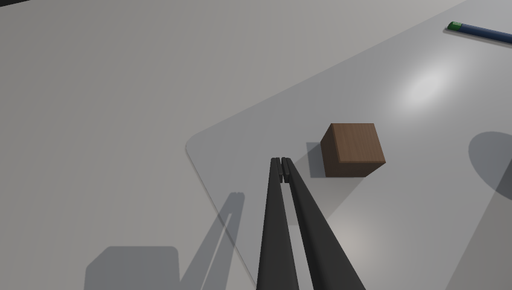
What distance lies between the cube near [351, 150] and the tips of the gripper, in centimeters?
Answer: About 7.2cm
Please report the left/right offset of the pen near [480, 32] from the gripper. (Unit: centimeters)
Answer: 27.4cm right
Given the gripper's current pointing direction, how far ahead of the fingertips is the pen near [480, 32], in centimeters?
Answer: About 20.2cm
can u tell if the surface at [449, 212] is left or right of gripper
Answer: Right
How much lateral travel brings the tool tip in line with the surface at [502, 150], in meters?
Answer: 0.219m right
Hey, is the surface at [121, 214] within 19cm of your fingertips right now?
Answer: Yes
